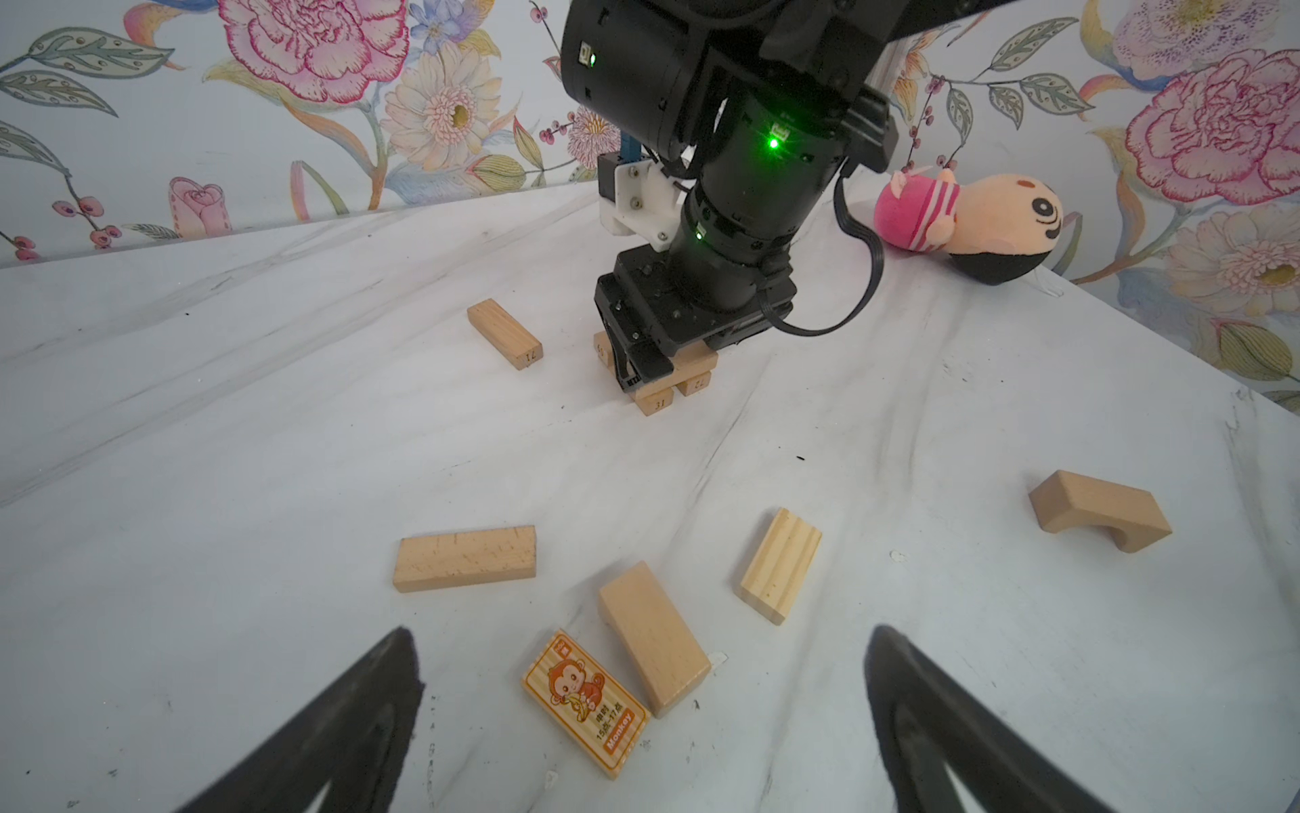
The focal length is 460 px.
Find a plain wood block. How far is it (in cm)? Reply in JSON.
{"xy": [638, 611], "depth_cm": 23.1}
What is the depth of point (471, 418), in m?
0.339
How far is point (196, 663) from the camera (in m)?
0.228
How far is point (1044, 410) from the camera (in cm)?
39.0
